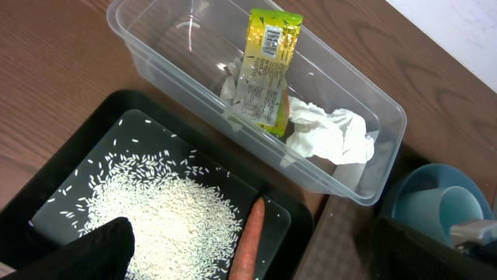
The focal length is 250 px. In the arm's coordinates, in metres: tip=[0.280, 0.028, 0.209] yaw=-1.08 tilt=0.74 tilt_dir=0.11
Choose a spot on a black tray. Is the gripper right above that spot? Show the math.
Black tray: pixel (28, 242)
Where the gripper would land: (189, 207)
Error right in the picture ≈ -0.150 m
Error up in the picture ≈ -0.033 m
Picture right, in the arm's axes = (cos(yaw), sin(yaw)) = (cos(-1.08), sin(-1.08)) = (0.471, -0.882)
Picture up, in the arm's axes = (-sin(yaw), cos(yaw)) = (0.882, 0.471)
Move = error right × picture right + error up × picture up = -0.150 × (0.471, -0.882) + (-0.033) × (0.882, 0.471) = (-0.100, 0.117) m
New position = tip + move = (0.280, 0.028) + (-0.100, 0.117) = (0.180, 0.145) m
Length of the move = √((-0.100)² + 0.117²) = 0.154 m
Lined up (within 0.02 m)? 0.154 ≥ 0.02, so no
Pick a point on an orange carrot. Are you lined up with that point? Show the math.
Orange carrot: pixel (249, 246)
Where the gripper would land: (189, 207)
Error right in the picture ≈ 0.068 m
Error up in the picture ≈ -0.043 m
Picture right, in the arm's axes = (cos(yaw), sin(yaw)) = (cos(-1.08), sin(-1.08)) = (0.471, -0.882)
Picture up, in the arm's axes = (-sin(yaw), cos(yaw)) = (0.882, 0.471)
Move = error right × picture right + error up × picture up = 0.068 × (0.471, -0.882) + (-0.043) × (0.882, 0.471) = (-0.006, -0.080) m
New position = tip + move = (0.280, 0.028) + (-0.006, -0.080) = (0.274, -0.052) m
Length of the move = √((-0.006)² + (-0.080)²) = 0.080 m
Lined up (within 0.02 m)? 0.080 ≥ 0.02, so no
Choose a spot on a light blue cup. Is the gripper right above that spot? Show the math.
Light blue cup: pixel (433, 209)
Where the gripper would land: (189, 207)
Error right in the picture ≈ 0.277 m
Error up in the picture ≈ -0.002 m
Picture right, in the arm's axes = (cos(yaw), sin(yaw)) = (cos(-1.08), sin(-1.08)) = (0.471, -0.882)
Picture up, in the arm's axes = (-sin(yaw), cos(yaw)) = (0.882, 0.471)
Move = error right × picture right + error up × picture up = 0.277 × (0.471, -0.882) + (-0.002) × (0.882, 0.471) = (0.129, -0.245) m
New position = tip + move = (0.280, 0.028) + (0.129, -0.245) = (0.409, -0.217) m
Length of the move = √(0.129² + (-0.245)²) = 0.277 m
Lined up (within 0.02 m)? 0.277 ≥ 0.02, so no
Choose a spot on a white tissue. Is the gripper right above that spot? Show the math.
White tissue: pixel (328, 136)
Where the gripper would land: (189, 207)
Error right in the picture ≈ 0.156 m
Error up in the picture ≈ 0.084 m
Picture right, in the arm's axes = (cos(yaw), sin(yaw)) = (cos(-1.08), sin(-1.08)) = (0.471, -0.882)
Picture up, in the arm's axes = (-sin(yaw), cos(yaw)) = (0.882, 0.471)
Move = error right × picture right + error up × picture up = 0.156 × (0.471, -0.882) + 0.084 × (0.882, 0.471) = (0.148, -0.098) m
New position = tip + move = (0.280, 0.028) + (0.148, -0.098) = (0.428, -0.070) m
Length of the move = √(0.148² + (-0.098)²) = 0.178 m
Lined up (within 0.02 m)? 0.178 ≥ 0.02, so no
